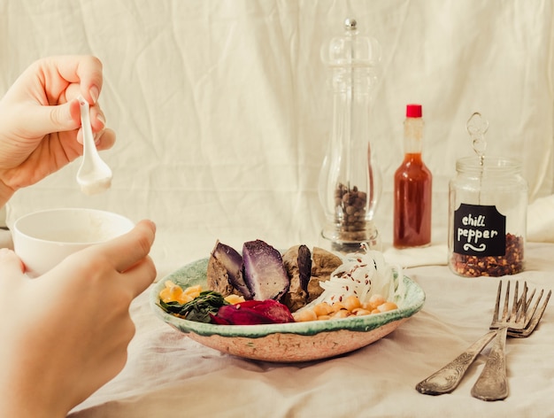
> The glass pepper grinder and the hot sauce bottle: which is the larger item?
The glass pepper grinder is larger.
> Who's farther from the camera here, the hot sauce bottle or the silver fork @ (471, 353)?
It would be the hot sauce bottle.
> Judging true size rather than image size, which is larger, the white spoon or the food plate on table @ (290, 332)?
bigger is the food plate on table
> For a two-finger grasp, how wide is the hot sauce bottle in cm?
My estimate is 4.0 cm.
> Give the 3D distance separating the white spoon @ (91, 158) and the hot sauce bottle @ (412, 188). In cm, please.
My estimate is 49.6 cm.
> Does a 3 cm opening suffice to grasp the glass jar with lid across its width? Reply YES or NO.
NO
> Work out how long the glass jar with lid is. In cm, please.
12.0 cm.
